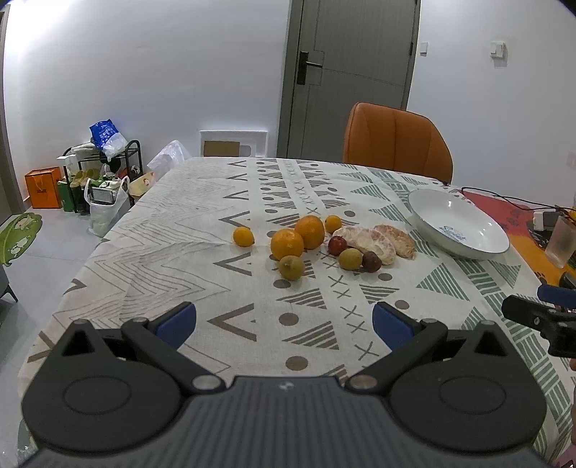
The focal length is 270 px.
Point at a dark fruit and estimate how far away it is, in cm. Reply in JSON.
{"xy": [370, 262], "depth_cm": 30.5}
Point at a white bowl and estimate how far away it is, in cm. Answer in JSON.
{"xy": [460, 228], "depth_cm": 42.7}
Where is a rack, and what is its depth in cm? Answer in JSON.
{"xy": [133, 148], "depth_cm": 159.1}
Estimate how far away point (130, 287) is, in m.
0.248
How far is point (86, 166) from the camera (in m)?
1.533
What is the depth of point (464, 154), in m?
1.124
